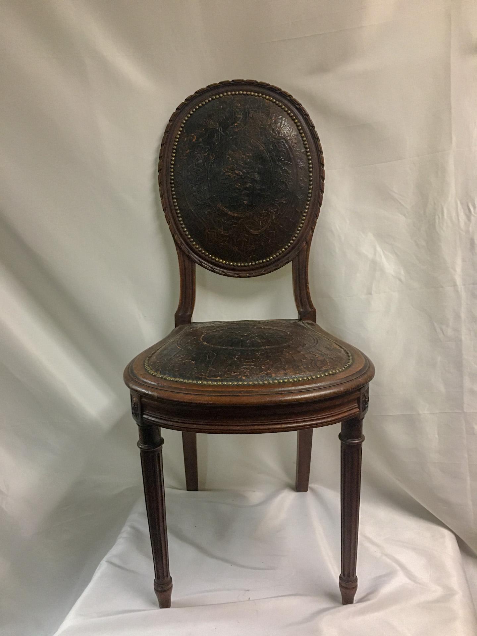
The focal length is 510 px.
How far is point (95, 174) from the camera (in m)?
1.086
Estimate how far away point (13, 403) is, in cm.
111.0
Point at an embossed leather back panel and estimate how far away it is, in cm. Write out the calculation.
Location: (241, 177)
Opposite edges: (238, 82), (243, 275)
Size in pixels = √((243 − 238)² + (275 − 82)²) = 193 px
Physical size ≈ 38.7 cm
Depth = focal length × physical size ÷ size in pixels = 510 × 38.7 ÷ 193 = 102.3 cm
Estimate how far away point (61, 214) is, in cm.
109.1
